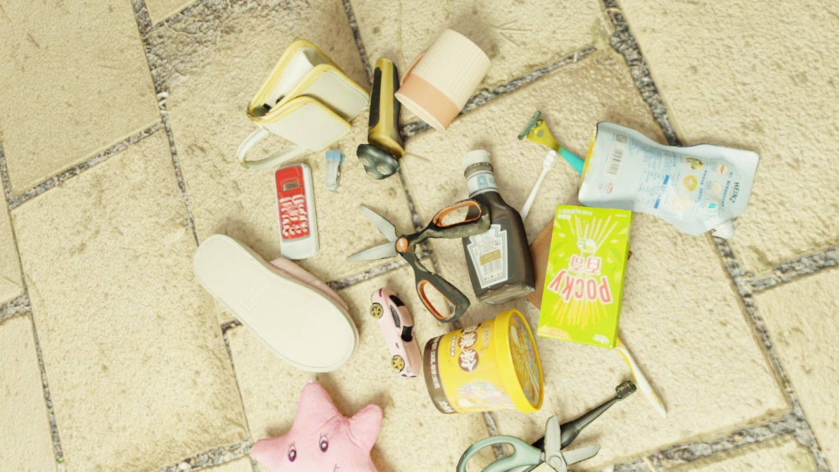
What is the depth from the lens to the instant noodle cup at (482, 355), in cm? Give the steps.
Edges: (422, 360), (540, 360)
Actual span across the line of sight ≈ 14.0 cm
Apparent span = 540 − 422 = 118 px
Focal length ≈ 600 px
Distance from the camera = focal length × actual span / apparent span = 600 × 14.0 / 118 = 71.2 cm
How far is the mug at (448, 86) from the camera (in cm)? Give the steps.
Edges: (470, 40), (414, 114)
Actual span across the line of sight ≈ 12.2 cm
Apparent span = √((470 − 414)² + (114 − 40)²) = 93 px
Distance from the camera = focal length × actual span / apparent span = 600 × 12.2 / 93 = 78.7 cm
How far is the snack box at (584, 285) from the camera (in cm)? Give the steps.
Edges: (595, 207), (575, 343)
Actual span across the line of sight ≈ 15.6 cm
Apparent span = √((595 − 575)² + (343 − 207)²) = 137 px
Distance from the camera = focal length × actual span / apparent span = 600 × 15.6 / 137 = 68.3 cm
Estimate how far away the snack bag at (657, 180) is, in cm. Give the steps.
Edges: (583, 165), (749, 198)
Actual span across the line of sight ≈ 19.9 cm
Apparent span = √((749 − 583)² + (198 − 165)²) = 169 px
Distance from the camera = focal length × actual span / apparent span = 600 × 19.9 / 169 = 70.7 cm
